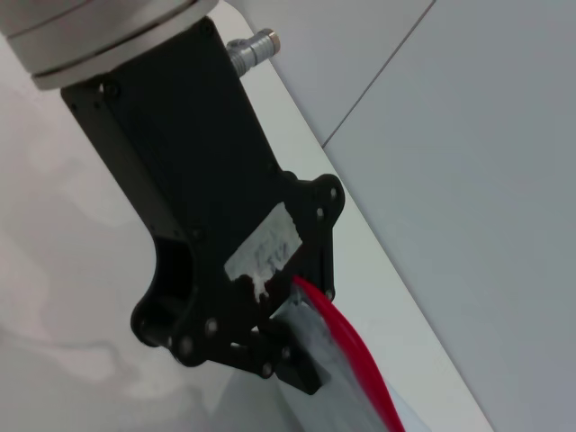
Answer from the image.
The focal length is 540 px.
1. Give me the range from the camera to the spot at pixel <274, 19>.
From the viewpoint of this photo, the spot at pixel <274, 19> is 0.661 metres away.
2. What distance is the spot at pixel <15, 228> from the camera at?
The distance from the camera to the spot at pixel <15, 228> is 0.347 metres.
3. Is the spot at pixel <481, 252> out past 0.93 metres from the camera? Yes or no?
No
4. please estimate depth for the spot at pixel <29, 225>
The photo places the spot at pixel <29, 225> at a depth of 0.353 metres.
5. What is the depth value of the spot at pixel <413, 384>?
The camera sees the spot at pixel <413, 384> at a depth of 0.418 metres.
6. Tell me which of the spot at pixel <88, 31> and the spot at pixel <80, 282> sits nearer to the lens.
Of the spot at pixel <80, 282> and the spot at pixel <88, 31>, the one nearer the lens is the spot at pixel <88, 31>.
